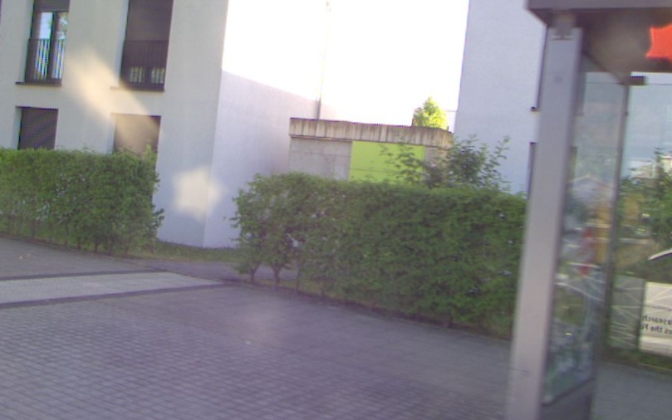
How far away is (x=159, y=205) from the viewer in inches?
667

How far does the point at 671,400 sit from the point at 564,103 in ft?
11.6

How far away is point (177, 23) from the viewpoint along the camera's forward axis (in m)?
16.9

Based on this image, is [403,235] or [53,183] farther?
[53,183]

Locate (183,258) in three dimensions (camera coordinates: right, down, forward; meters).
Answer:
(-2.50, 0.76, 13.23)

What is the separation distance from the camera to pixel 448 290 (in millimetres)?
8884

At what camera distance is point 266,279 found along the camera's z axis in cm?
1105

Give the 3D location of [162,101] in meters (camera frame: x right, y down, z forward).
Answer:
(-3.66, -2.20, 17.02)

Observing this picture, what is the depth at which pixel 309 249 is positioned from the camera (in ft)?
31.4

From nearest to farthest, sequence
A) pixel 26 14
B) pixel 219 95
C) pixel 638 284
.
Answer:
pixel 638 284, pixel 219 95, pixel 26 14

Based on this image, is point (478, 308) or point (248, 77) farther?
point (248, 77)

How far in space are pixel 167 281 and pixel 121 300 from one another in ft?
4.98

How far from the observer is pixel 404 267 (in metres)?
8.98

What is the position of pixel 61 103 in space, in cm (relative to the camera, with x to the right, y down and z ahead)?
(-629, -234, 1837)

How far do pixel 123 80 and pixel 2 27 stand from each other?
399 centimetres

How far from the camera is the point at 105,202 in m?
11.1

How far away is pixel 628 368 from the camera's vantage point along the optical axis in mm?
7979

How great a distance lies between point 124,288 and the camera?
853 centimetres

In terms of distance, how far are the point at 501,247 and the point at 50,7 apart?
14288 mm

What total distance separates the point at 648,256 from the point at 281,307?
3596mm

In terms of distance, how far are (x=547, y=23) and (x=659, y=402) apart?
11.4 feet

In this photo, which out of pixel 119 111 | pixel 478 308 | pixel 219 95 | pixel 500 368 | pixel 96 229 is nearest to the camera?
pixel 500 368

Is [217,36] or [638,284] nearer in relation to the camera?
[638,284]
